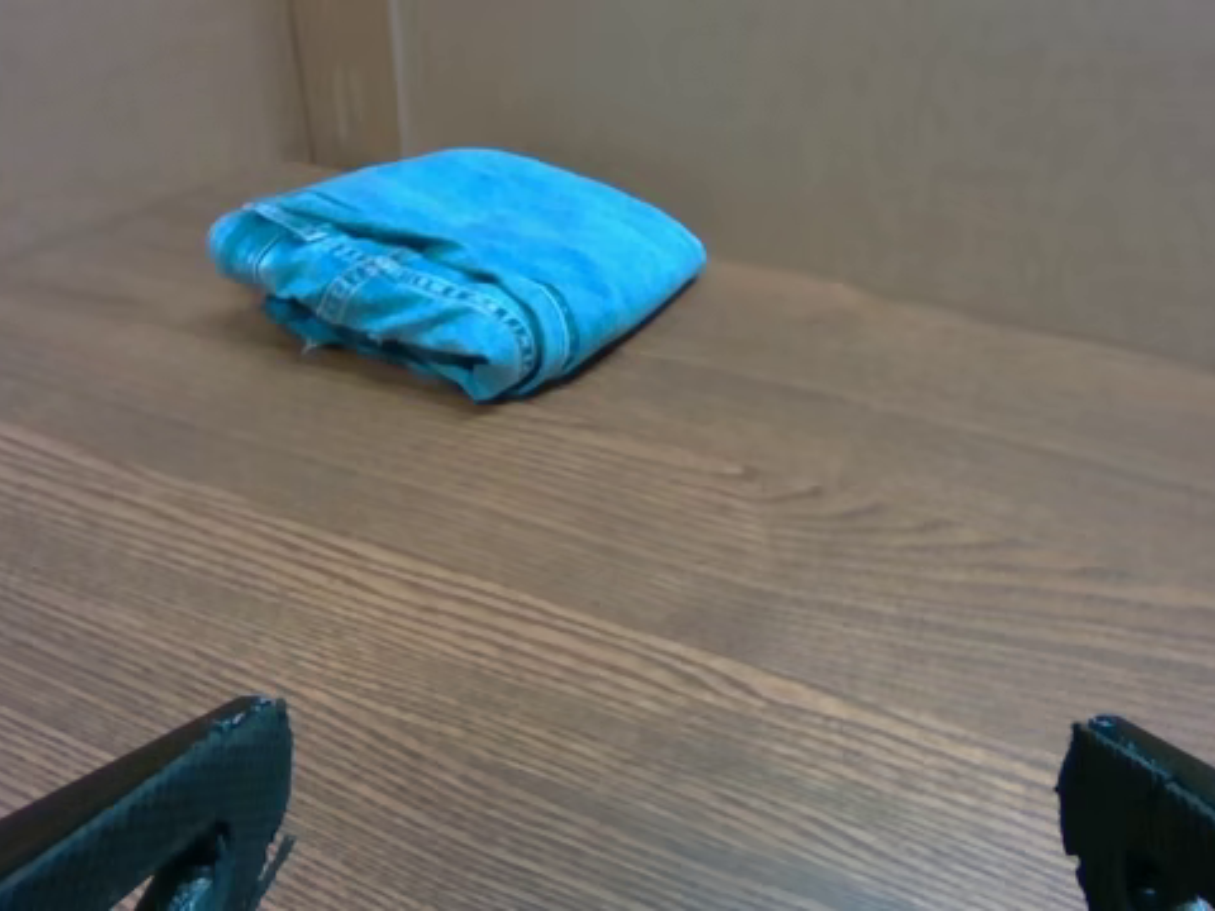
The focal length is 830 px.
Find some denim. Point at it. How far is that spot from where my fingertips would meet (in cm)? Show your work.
Where the fingertips would meet: pixel (676, 748), depth: about 9.5 cm
Denim: pixel (459, 261), depth: about 42.7 cm
Ahead = object depth - fingertip depth = 42.7 - 9.5 = 33.2 cm
Right of the fingertips: about -11.6 cm
Down from the fingertips: about -13.6 cm
Straight-line distance = sqrt(ahead^2 + right^2 + down^2) = sqrt(33.2^2 + (-11.6)^2 + (-13.6)^2) = 37.7 cm
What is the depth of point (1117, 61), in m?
0.490
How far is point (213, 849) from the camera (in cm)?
8.2
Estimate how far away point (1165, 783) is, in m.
0.077
